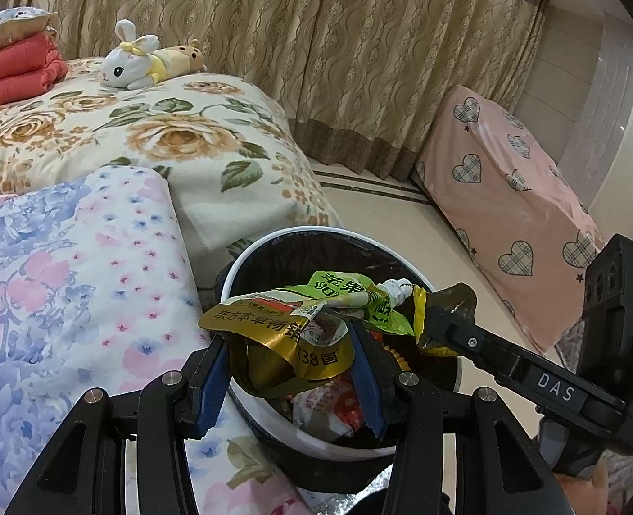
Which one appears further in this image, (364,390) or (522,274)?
(522,274)

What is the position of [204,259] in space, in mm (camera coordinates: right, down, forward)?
(-160, 3, 375)

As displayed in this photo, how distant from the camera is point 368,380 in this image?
82 mm

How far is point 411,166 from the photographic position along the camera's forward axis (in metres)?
1.788

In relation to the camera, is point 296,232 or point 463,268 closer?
point 296,232

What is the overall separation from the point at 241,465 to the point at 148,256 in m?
0.186

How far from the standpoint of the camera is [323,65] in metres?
1.216

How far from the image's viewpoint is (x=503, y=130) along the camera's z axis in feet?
4.135

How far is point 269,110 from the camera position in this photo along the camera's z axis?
0.653 meters

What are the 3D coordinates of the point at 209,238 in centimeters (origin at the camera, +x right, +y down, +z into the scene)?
(-15.0, -2.7, 36.9)

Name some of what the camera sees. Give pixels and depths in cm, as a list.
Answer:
- gold wrapper (276, 343): 8.7 cm

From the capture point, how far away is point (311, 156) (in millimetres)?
1655

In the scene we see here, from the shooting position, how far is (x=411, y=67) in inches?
50.84

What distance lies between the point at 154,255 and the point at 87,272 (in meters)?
0.066

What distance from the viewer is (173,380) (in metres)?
0.071

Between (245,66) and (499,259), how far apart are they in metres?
1.637

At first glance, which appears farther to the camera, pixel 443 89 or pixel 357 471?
pixel 443 89

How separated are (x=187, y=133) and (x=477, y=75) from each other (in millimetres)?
2010
